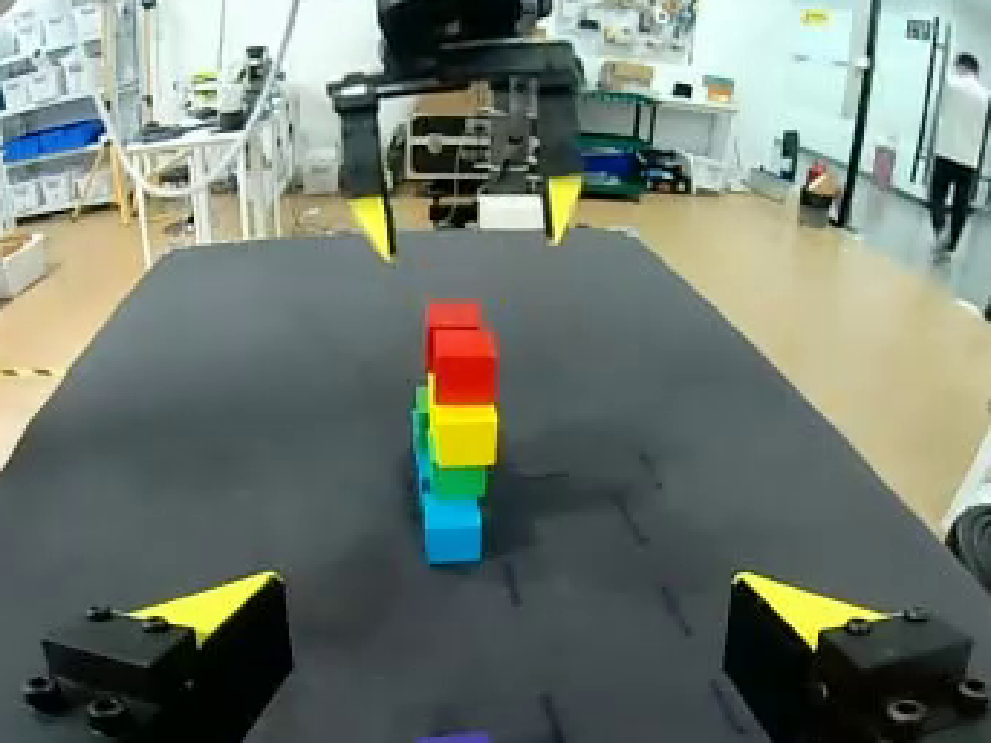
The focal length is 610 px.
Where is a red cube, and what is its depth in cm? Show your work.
Location: (463, 348)
Endpoints: (465, 331), (465, 403)
Span in pixels = 403 - 331 = 72 px
Real span ≈ 3.7 cm
Depth = focal length * real span / span in pixels = 610 * 3.7 / 72 = 31.3 cm
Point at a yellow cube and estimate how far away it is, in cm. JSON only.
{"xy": [463, 432], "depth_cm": 30.8}
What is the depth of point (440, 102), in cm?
355.7
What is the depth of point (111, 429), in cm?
40.4
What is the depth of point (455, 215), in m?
3.380
